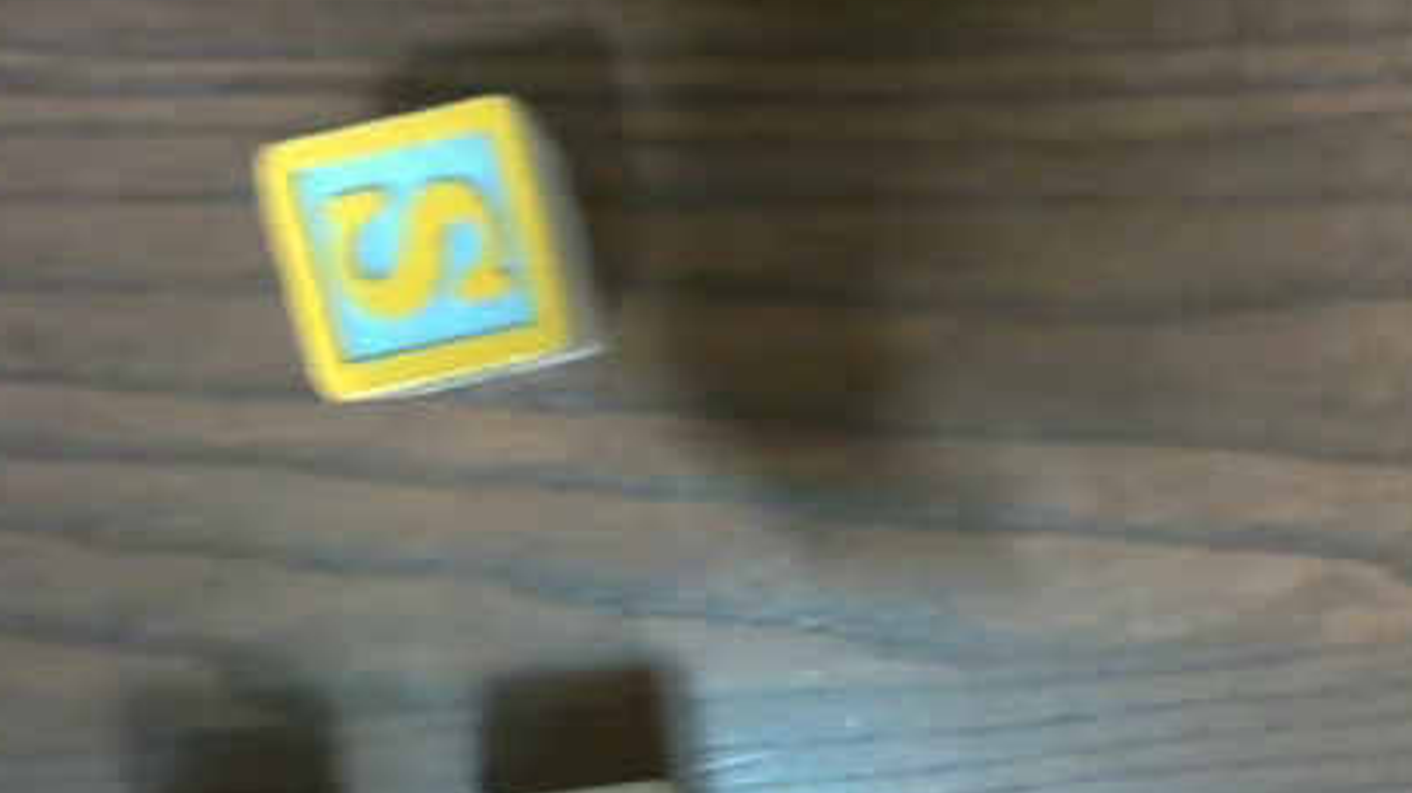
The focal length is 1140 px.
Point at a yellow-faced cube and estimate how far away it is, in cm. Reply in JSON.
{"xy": [421, 221], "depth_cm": 13.0}
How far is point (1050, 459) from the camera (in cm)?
17.0
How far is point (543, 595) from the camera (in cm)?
16.7
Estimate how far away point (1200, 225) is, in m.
0.17
